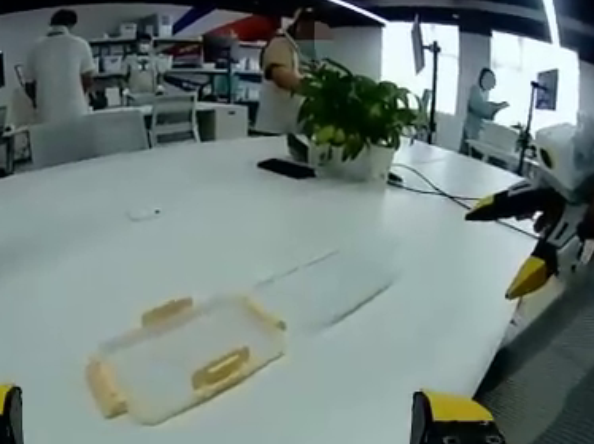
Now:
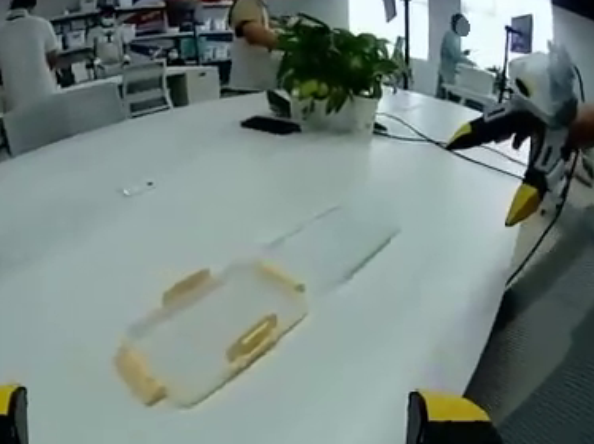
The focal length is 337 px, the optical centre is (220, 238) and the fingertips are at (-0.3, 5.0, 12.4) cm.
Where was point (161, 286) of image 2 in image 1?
[143, 308]
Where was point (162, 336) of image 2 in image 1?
[136, 356]
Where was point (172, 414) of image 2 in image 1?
[132, 430]
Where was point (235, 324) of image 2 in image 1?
[209, 353]
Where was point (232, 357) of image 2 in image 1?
[197, 384]
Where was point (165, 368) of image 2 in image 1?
[131, 386]
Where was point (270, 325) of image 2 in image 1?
[240, 359]
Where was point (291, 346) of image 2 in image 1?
[266, 380]
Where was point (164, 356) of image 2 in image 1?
[133, 374]
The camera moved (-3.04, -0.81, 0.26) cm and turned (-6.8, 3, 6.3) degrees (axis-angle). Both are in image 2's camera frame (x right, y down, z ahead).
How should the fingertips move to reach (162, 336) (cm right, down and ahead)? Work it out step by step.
Same point in image 1: (136, 356)
Lens distortion: small
With the camera's turn undone = (136, 356) rotated by (6.8, -3, -6.3) degrees = (131, 323)
Parallax in x = 131 - 162 = -31 px
Pixels from centre = 131 - 220 = -89 px
Depth = (focal length * move right - pixels from centre * move ahead) / parallax = (337 * (-3.04) - (-89) * 0.26) / (-31) = (-1024.48 - (-23.14)) / (-31) = -1001.34 / (-31) = 32.3 cm
Right of the camera ≈ -5.7 cm
Down from the camera ≈ 9.8 cm
From the fingertips = (right, down, depth) - fingertips = (-5.7, 9.8, 32.3) - (-0.3, 5.0, 12.4) = (-5.4, 4.8, 19.9) cm
Between the fingers? no
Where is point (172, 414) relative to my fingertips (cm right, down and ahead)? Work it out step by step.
Same point in image 1: (132, 430)
Lens distortion: too large to triangulate
Depth ≈ 24.6 cm
Right of the camera ≈ -3.9 cm
Down from the camera ≈ 14.4 cm
From the fingertips = (right, down, depth) - fingertips = (-3.9, 14.4, 24.6) - (-0.3, 5.0, 12.4) = (-3.6, 9.4, 12.2) cm
Between the fingers? no
